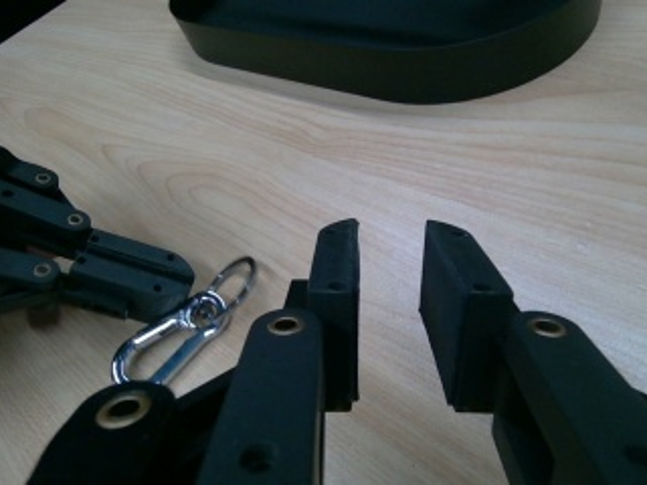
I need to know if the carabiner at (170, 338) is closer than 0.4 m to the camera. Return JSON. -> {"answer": true}
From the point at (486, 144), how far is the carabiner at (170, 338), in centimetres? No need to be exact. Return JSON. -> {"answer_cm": 15}
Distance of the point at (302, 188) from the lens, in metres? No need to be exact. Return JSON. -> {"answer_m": 0.21}
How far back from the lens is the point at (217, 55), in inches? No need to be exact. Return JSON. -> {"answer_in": 12}
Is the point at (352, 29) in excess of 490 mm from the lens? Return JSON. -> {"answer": false}
